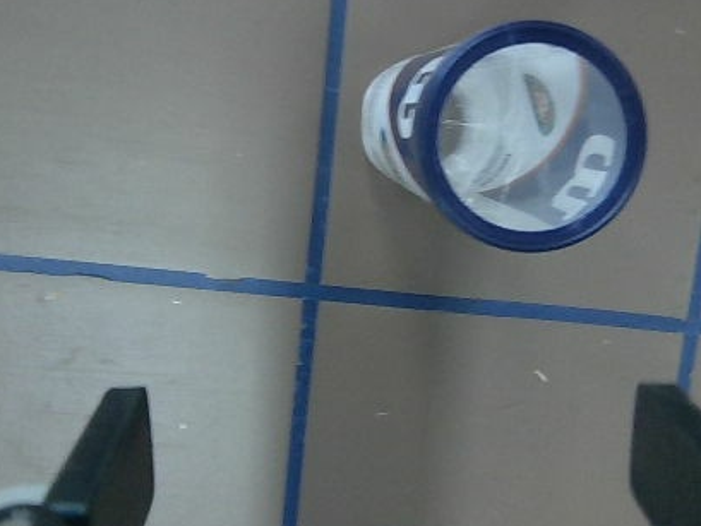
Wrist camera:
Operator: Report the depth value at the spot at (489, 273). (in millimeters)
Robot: 494 millimetres
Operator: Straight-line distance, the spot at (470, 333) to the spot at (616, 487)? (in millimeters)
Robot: 144 millimetres
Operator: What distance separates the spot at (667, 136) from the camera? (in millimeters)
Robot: 485 millimetres
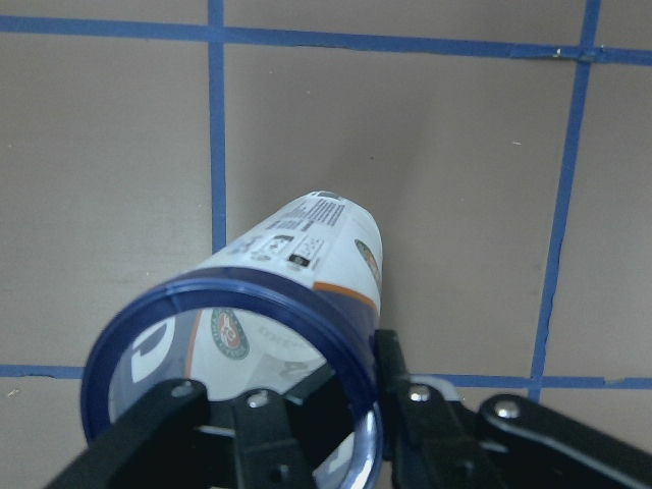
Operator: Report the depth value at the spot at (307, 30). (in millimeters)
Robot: 306 millimetres
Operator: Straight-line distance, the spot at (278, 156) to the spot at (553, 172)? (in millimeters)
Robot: 191 millimetres
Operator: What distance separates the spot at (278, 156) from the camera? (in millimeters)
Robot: 321 millimetres
